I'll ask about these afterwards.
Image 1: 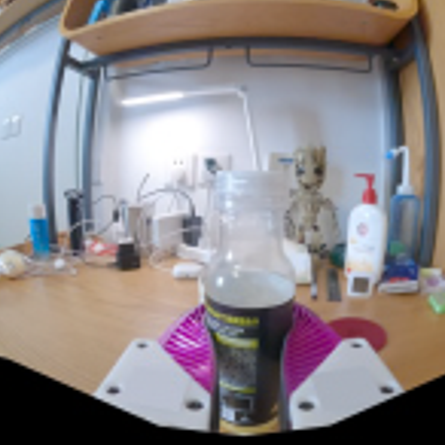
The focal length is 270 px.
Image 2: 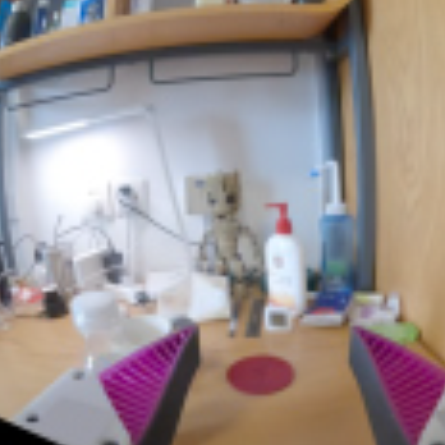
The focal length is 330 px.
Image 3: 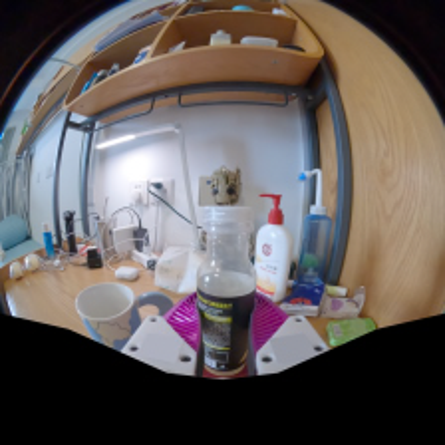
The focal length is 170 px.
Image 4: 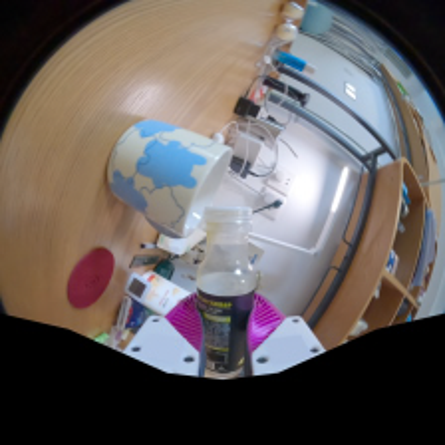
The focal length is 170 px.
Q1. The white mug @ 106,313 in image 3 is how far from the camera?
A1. 0.172 metres

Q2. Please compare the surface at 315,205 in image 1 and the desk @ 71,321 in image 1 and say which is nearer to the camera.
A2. the desk @ 71,321 in image 1

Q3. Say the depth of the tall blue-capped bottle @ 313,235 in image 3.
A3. 0.352 metres

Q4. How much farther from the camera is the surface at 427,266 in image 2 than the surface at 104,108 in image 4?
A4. 0.350 metres

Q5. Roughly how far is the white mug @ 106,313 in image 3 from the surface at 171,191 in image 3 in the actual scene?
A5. 0.436 metres

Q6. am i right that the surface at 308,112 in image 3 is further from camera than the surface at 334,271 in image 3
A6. yes

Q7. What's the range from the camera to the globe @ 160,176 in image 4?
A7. 0.101 metres

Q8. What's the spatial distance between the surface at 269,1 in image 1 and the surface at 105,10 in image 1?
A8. 0.409 metres

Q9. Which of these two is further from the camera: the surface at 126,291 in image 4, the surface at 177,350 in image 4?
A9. the surface at 126,291 in image 4

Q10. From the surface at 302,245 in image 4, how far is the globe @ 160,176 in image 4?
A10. 0.564 metres

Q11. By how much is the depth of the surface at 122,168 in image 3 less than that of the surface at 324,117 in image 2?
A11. 0.169 metres

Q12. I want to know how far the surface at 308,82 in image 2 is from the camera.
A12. 0.735 metres

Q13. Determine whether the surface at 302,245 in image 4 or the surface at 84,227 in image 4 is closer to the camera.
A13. the surface at 84,227 in image 4

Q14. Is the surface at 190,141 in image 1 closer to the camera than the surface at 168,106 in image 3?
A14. no

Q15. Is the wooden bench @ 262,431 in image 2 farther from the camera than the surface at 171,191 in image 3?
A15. no

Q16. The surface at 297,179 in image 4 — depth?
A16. 0.557 metres

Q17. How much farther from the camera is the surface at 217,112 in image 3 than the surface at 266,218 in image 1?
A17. 0.388 metres

